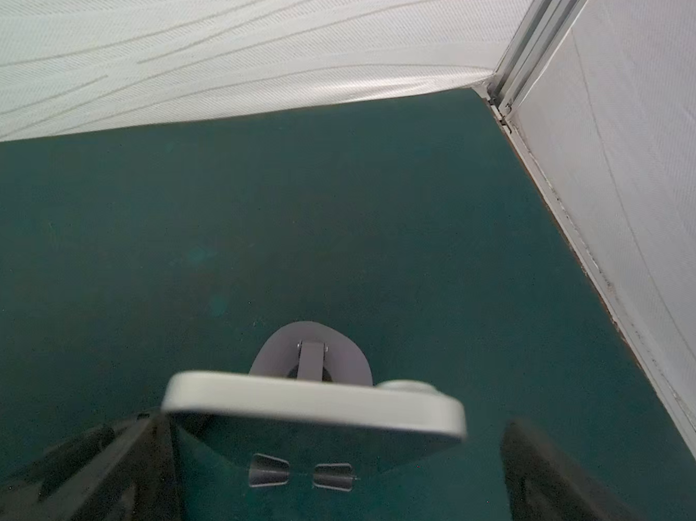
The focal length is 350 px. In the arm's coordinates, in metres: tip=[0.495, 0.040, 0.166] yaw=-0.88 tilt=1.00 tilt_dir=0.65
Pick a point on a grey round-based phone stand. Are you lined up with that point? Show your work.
Grey round-based phone stand: pixel (309, 352)
Where the gripper would land, going straight down: (329, 437)
Gap right in the image ≈ -0.004 m
Gap up in the image ≈ 0.053 m
Image right, in the arm's axes = (cos(yaw), sin(yaw)) = (cos(-0.88), sin(-0.88)) = (0.637, -0.771)
Image up, in the arm's axes = (-sin(yaw), cos(yaw)) = (0.771, 0.637)
Move = gap right × image right + gap up × image up = -0.004 × (0.637, -0.771) + 0.053 × (0.771, 0.637) = (0.038, 0.037) m
New position = tip + move = (0.495, 0.040) + (0.038, 0.037) = (0.533, 0.077) m
Distance to move = √(0.038² + 0.037²) = 0.053 m
Lined up (within 0.02 m)? 0.053 ≥ 0.02, so no
